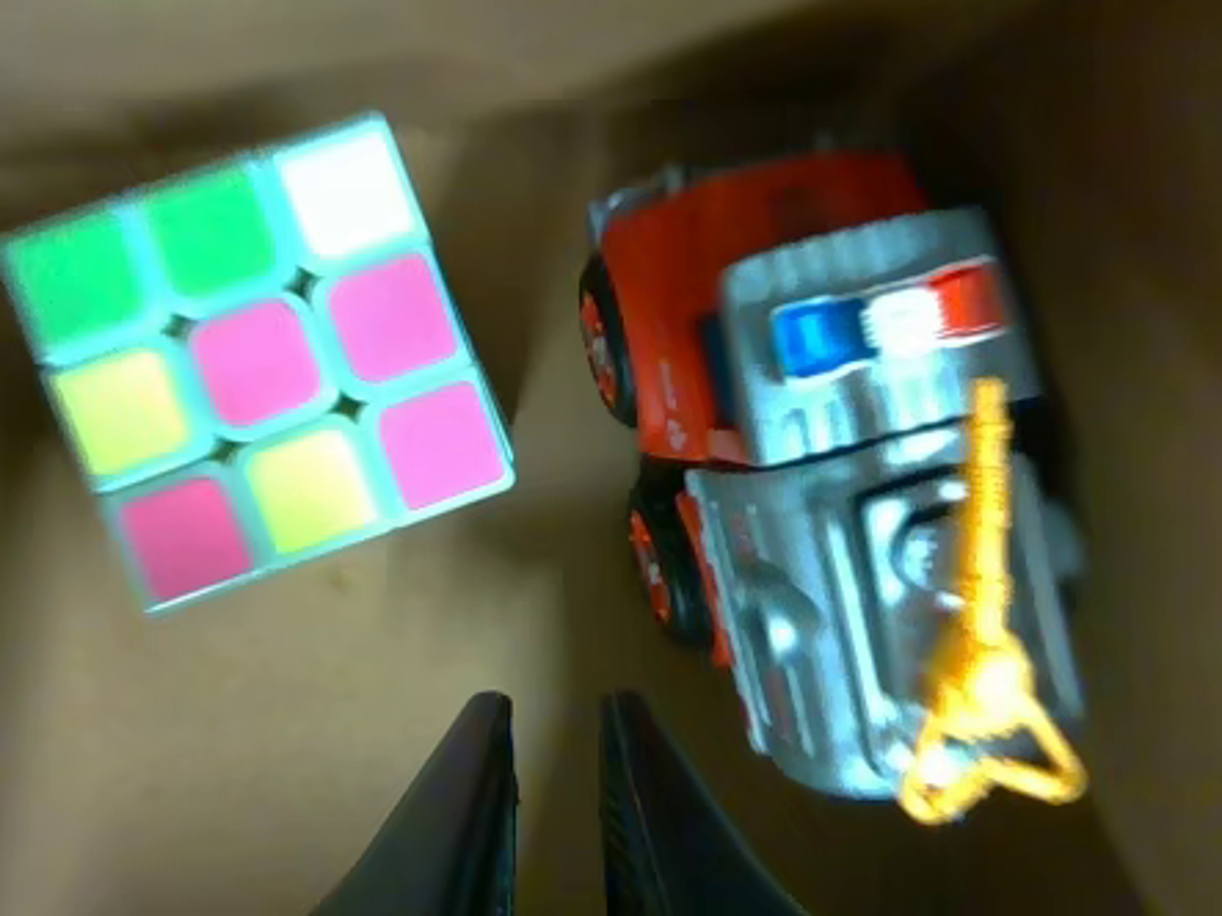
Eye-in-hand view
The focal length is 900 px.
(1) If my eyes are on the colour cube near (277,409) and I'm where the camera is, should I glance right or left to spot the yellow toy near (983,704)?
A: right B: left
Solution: A
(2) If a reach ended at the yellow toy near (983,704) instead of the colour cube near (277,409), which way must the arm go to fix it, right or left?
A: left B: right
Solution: A
